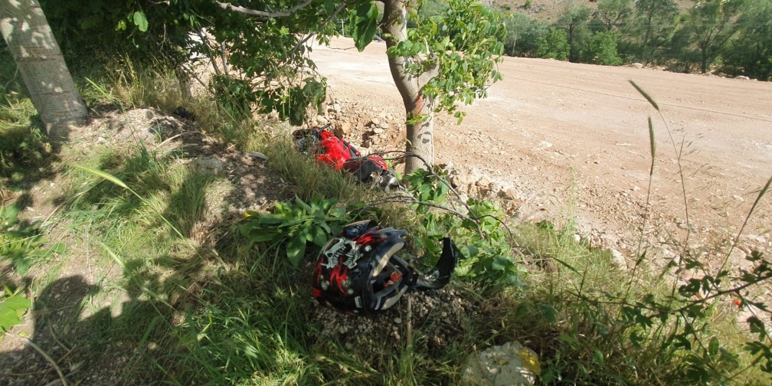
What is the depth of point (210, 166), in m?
2.87
